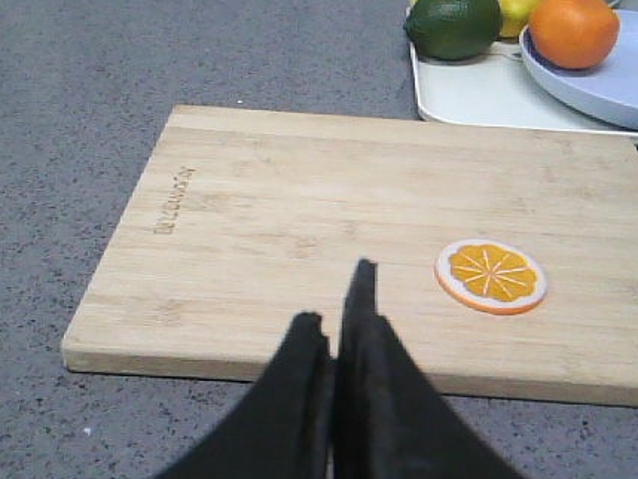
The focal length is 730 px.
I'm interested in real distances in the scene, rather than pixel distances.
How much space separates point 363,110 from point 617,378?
0.998ft

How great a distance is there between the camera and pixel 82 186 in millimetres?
468

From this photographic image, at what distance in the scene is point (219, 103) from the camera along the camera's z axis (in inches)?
22.34

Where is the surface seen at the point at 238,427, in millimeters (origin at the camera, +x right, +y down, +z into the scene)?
(-9, 21, 84)

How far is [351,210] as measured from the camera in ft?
1.410

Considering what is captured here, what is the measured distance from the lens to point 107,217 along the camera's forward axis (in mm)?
441

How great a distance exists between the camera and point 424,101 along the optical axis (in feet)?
1.895

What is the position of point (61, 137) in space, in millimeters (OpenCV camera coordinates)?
(-179, -71, 516)

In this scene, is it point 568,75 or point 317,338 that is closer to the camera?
point 317,338

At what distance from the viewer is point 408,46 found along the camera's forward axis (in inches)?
26.71

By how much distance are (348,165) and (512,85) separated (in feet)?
0.731

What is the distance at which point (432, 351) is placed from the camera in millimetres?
342

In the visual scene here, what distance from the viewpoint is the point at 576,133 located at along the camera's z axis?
51.8 centimetres

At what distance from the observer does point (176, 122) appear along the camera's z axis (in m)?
0.504

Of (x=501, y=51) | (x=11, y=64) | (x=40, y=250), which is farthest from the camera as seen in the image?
(x=501, y=51)

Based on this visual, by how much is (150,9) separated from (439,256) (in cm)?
46.8

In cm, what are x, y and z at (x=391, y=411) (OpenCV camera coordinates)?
(0.9, 2.1, 8.9)

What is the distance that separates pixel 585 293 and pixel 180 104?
306mm

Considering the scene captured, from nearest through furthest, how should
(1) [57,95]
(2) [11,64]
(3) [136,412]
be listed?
(3) [136,412], (1) [57,95], (2) [11,64]

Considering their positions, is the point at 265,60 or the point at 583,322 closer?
the point at 583,322

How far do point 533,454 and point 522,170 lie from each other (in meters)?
0.212

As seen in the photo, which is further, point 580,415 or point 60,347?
point 60,347

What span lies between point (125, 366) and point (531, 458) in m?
0.184
